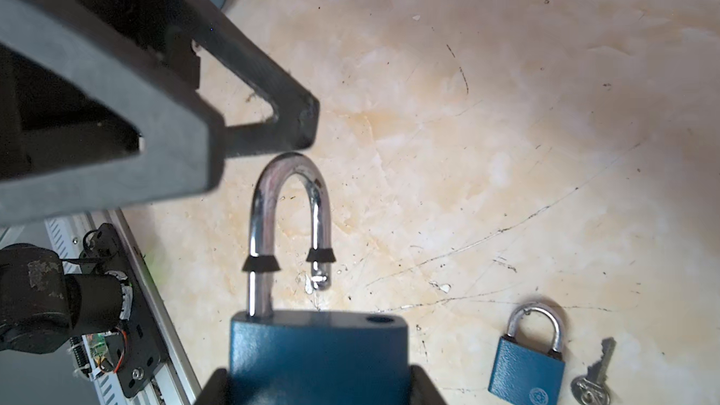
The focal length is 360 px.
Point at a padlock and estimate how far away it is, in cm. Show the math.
Location: (319, 373)
Endpoints: (230, 331), (407, 334)
Apparent span = √((407 - 230)² + (334 - 331)²) = 177 px
Real span ≈ 4.2 cm
Depth = focal length · real span / apparent span = 360 · 4.2 / 177 = 8.5 cm
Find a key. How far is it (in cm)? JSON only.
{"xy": [591, 396], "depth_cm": 22.0}
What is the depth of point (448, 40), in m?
0.310
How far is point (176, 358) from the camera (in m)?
0.384
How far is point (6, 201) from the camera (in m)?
0.081
